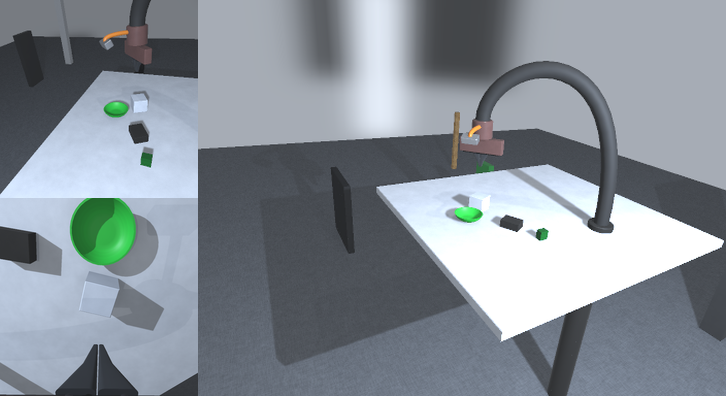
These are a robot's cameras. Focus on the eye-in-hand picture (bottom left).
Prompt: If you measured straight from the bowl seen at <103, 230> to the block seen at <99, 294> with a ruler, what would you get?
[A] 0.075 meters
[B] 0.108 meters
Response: B

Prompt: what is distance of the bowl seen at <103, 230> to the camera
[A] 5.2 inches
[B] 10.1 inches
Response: B

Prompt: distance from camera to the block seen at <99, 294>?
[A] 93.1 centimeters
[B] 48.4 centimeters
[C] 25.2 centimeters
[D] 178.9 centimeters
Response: C

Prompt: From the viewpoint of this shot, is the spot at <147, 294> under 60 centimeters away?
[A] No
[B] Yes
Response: B

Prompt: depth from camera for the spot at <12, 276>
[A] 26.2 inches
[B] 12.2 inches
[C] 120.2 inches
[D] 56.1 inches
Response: B

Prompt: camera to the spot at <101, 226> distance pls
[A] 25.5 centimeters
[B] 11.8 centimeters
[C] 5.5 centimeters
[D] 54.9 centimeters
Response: A

